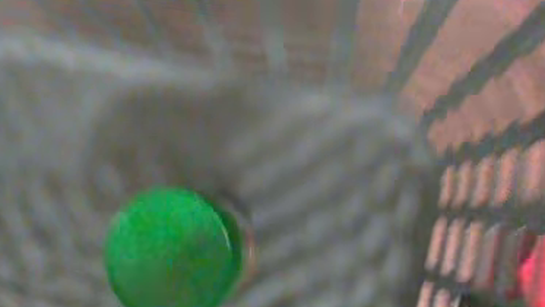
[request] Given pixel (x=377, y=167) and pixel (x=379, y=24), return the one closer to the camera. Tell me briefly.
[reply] Of pixel (x=377, y=167) and pixel (x=379, y=24), the lower depth value goes to pixel (x=379, y=24).
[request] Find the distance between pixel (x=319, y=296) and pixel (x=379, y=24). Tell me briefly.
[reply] Measured point to point, pixel (x=319, y=296) and pixel (x=379, y=24) are 6.5 inches apart.
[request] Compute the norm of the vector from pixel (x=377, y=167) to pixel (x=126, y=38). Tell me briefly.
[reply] The segment joining pixel (x=377, y=167) and pixel (x=126, y=38) has a length of 7.1 inches.
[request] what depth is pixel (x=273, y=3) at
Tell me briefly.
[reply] From where the picture was taken, pixel (x=273, y=3) is about 9.2 inches away.
